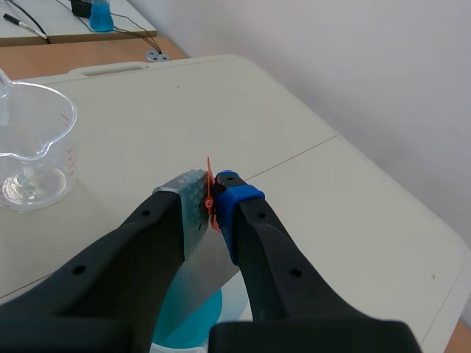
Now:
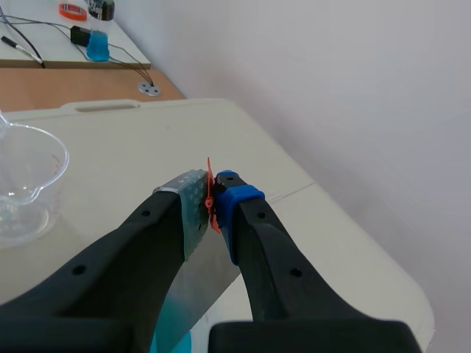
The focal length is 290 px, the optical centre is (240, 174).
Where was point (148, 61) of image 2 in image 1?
[153, 28]
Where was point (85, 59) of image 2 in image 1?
[89, 31]
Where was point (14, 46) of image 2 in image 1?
[17, 23]
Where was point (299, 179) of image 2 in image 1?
[321, 132]
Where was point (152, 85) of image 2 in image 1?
[160, 53]
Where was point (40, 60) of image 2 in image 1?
[45, 36]
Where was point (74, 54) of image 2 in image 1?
[78, 26]
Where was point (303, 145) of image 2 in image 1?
[322, 99]
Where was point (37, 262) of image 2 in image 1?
[59, 223]
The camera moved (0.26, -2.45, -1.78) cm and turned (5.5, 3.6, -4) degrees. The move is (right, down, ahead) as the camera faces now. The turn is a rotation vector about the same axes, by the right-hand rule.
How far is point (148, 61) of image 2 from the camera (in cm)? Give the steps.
Match in image 1: (153, 28)
Lens distortion: small
With the camera's turn undone = (153, 28) rotated by (-5.5, -3.6, 4) degrees = (146, 53)
Disparity in y = 53 - 61 = -8 px, too small to triangulate
Depth ~ 102.4 cm
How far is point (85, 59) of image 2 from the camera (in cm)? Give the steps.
Match in image 1: (89, 31)
Lens distortion: small
With the camera's turn undone = (89, 31) rotated by (-5.5, -3.6, 4) degrees = (82, 50)
Disparity in y = 50 - 59 = -9 px, too small to triangulate
Depth ~ 88.0 cm
